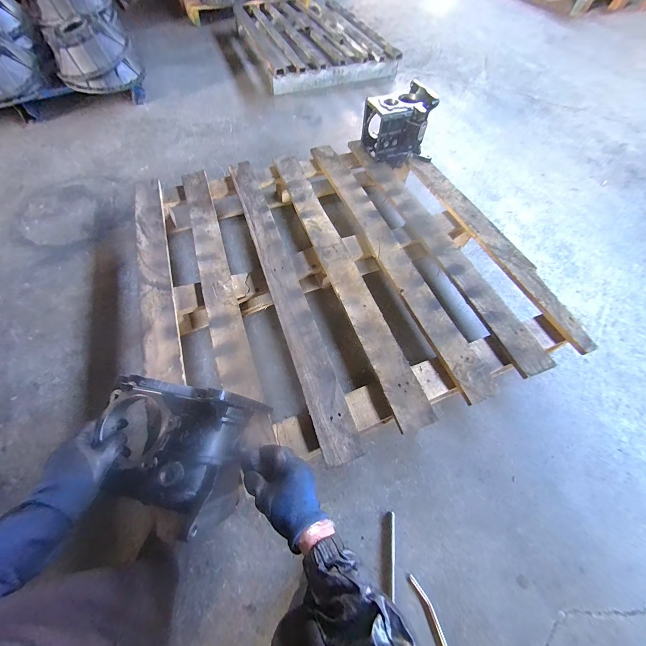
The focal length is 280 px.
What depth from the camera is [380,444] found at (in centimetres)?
70.2

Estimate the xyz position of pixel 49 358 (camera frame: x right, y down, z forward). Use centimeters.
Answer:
(-87.8, 11.4, 88.7)

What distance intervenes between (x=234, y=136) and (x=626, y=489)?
2.06 m

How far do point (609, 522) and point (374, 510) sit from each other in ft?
1.76

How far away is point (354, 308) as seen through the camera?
0.74 m

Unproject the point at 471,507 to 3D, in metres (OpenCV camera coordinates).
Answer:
(0.347, 0.431, 0.645)

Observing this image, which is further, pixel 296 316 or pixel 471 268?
pixel 471 268

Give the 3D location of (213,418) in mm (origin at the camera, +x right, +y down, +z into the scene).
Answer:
(-171, 148, 431)

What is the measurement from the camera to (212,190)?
41.19 inches

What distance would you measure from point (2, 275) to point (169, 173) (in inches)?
29.85

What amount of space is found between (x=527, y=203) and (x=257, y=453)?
152.0cm

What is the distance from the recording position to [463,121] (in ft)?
5.40

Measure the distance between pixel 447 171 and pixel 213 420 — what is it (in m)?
1.54

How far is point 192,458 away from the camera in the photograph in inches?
16.06

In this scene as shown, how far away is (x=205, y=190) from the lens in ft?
3.33

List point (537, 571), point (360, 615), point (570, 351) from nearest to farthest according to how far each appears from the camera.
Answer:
point (360, 615), point (537, 571), point (570, 351)

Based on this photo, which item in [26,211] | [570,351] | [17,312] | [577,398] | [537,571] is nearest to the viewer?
[537,571]

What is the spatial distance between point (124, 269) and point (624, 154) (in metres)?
2.59

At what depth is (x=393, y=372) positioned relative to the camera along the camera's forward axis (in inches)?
25.80

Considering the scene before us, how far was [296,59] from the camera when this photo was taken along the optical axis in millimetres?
1895

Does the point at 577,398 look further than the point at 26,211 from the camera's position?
No

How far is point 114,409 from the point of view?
437 millimetres

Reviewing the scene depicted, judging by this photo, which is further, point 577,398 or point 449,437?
point 577,398
